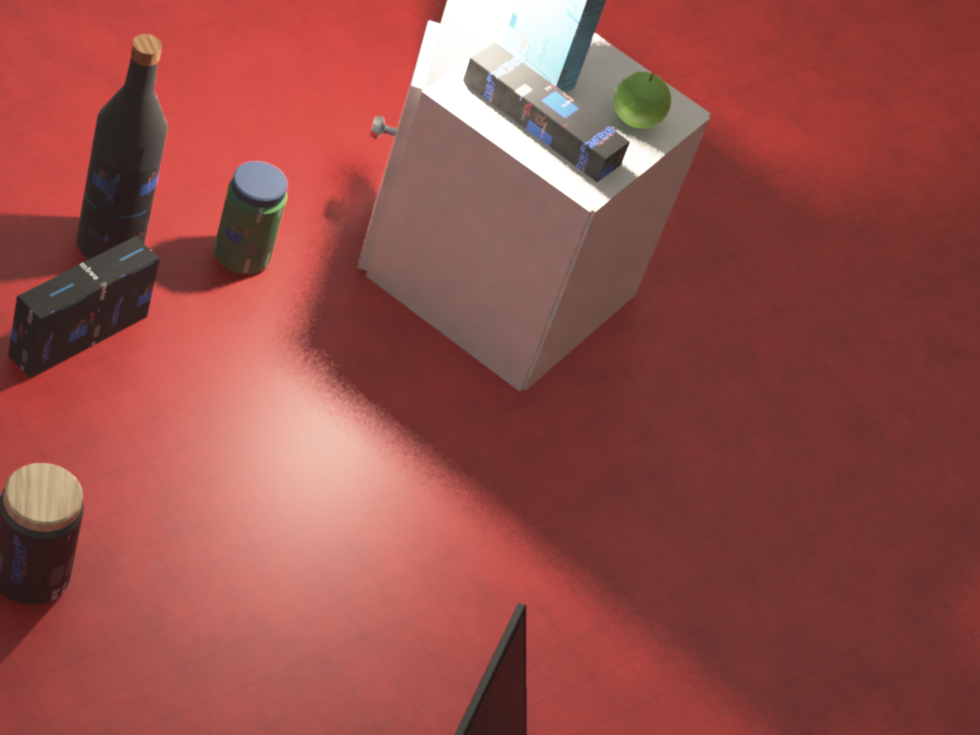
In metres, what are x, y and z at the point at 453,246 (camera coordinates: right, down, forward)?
(-0.041, -0.133, 2.720)

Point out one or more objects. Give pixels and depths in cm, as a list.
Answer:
- jar (38, 532): 234.3 cm

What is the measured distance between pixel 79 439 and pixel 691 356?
0.73 metres

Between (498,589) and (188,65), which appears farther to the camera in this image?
(188,65)

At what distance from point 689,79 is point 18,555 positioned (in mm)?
1234

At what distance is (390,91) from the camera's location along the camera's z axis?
3054 millimetres

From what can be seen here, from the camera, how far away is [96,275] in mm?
2605

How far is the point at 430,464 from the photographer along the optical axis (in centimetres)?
267.4

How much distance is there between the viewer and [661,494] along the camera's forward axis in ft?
8.95

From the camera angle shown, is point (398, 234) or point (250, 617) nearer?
point (250, 617)

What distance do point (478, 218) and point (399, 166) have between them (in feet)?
0.36

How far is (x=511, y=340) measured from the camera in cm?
274.1

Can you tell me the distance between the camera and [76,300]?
257.5cm

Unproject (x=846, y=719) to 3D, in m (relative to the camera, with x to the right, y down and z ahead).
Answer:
(0.374, 0.368, 2.584)

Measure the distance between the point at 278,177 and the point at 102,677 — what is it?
0.63 meters

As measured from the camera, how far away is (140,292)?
2.66 metres

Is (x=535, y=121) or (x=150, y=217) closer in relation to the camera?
(x=535, y=121)

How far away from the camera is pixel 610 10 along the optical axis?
10.710 ft
